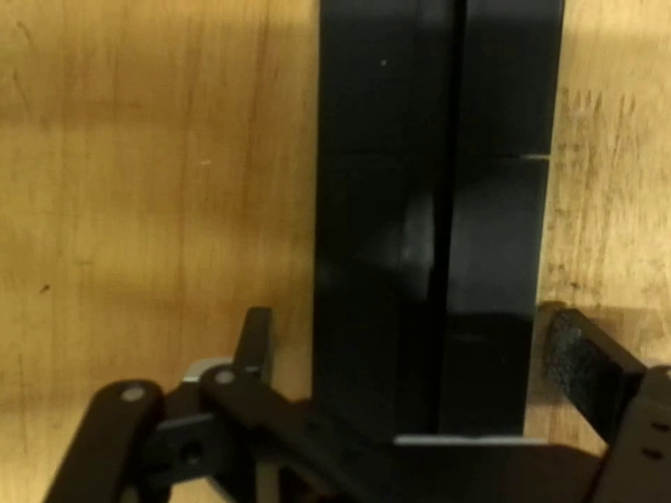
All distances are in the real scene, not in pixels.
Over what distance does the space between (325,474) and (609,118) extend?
134 millimetres

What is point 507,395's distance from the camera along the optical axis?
16.3 cm

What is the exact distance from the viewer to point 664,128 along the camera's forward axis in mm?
156

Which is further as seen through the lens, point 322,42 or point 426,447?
point 322,42

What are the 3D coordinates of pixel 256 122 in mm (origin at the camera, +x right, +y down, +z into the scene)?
(-24, -39, 153)

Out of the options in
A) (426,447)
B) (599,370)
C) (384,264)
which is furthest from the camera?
(384,264)

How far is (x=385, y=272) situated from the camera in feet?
0.51

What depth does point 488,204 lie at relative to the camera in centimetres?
15.3

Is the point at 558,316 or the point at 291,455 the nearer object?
the point at 291,455

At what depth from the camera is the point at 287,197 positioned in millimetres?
157

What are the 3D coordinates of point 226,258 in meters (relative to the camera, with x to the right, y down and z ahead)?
(-0.034, 0.002, 0.160)

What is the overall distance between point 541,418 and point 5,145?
0.19 meters

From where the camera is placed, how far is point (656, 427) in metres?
0.09

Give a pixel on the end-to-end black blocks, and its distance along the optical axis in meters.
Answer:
(379, 216), 0.152 meters

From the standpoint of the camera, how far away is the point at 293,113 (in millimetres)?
153

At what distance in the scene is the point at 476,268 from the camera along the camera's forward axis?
15.5cm

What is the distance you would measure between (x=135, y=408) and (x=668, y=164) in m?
0.16
